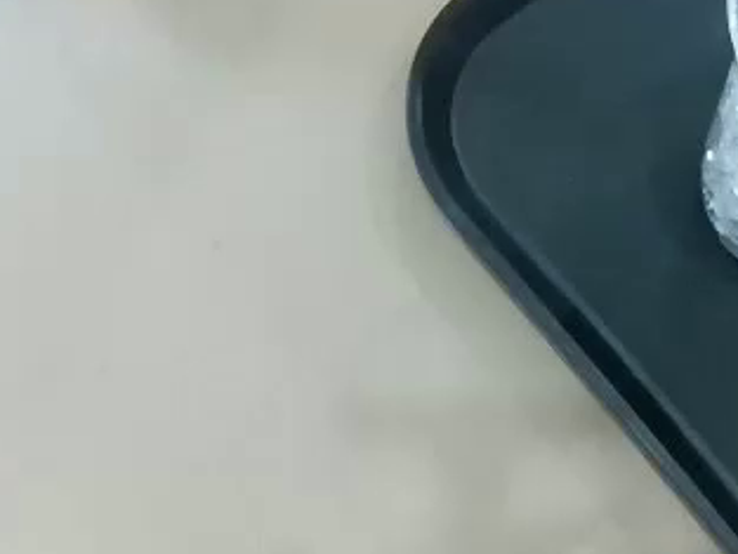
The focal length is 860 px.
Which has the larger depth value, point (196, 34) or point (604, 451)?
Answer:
point (196, 34)
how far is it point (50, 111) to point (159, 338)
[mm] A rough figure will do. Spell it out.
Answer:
one hundred four millimetres
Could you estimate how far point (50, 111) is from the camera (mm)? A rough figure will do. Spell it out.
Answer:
three hundred twelve millimetres
